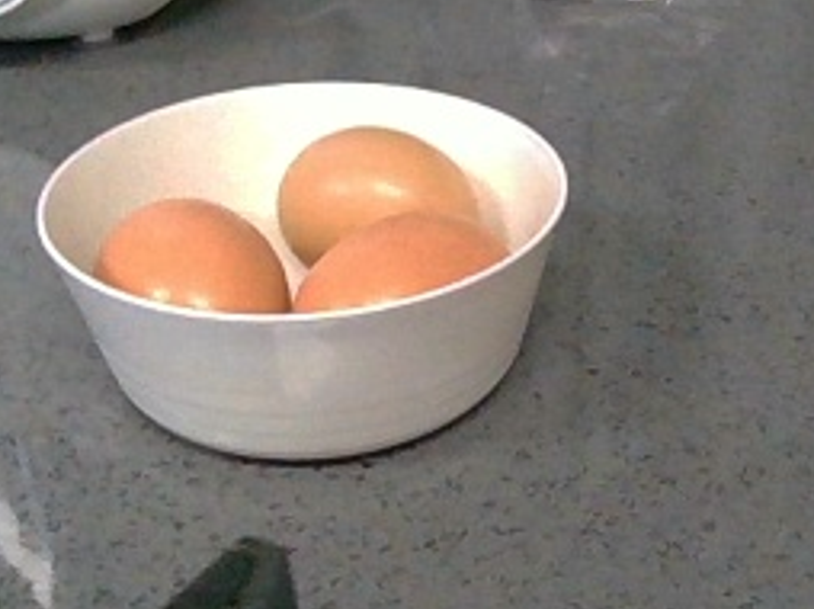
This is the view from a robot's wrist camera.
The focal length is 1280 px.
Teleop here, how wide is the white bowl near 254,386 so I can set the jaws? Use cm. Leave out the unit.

9.7

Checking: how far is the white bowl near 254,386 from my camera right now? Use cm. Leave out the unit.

25.7

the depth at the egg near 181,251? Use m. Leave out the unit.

0.278

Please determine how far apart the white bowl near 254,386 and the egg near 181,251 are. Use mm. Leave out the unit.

40

